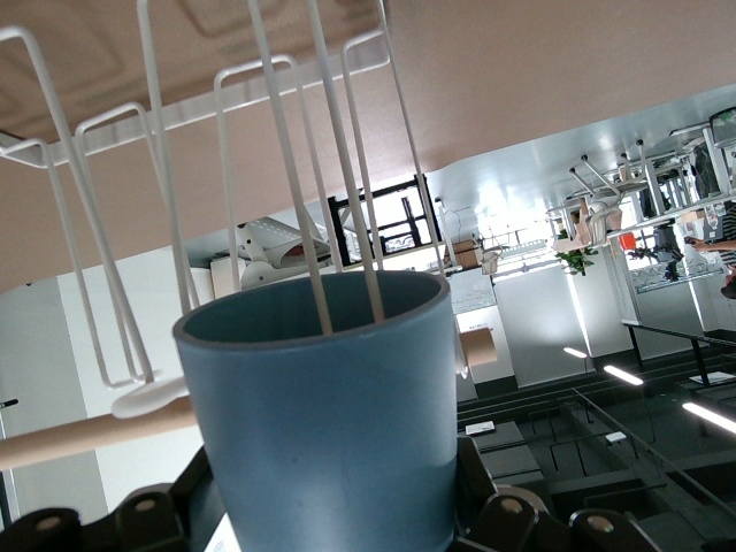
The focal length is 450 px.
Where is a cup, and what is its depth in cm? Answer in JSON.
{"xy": [328, 424], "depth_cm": 9.4}
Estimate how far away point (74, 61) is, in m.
0.207
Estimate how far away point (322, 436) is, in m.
0.095
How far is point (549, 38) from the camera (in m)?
0.294
